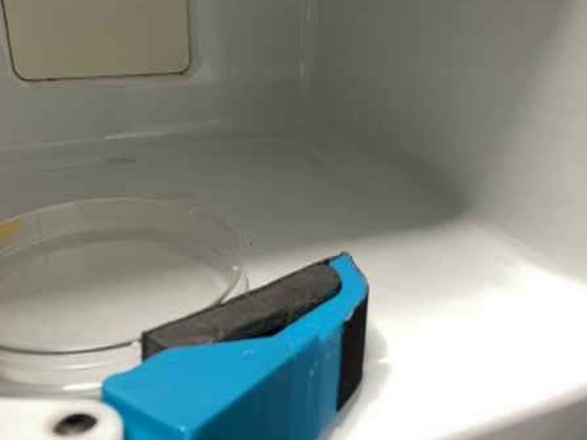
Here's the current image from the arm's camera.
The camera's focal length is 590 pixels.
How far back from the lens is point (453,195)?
0.284 m
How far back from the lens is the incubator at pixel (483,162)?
0.263 m
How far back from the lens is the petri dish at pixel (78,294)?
0.205 m
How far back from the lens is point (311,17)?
0.381 m
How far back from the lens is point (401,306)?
0.215 m
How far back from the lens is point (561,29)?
0.215 m
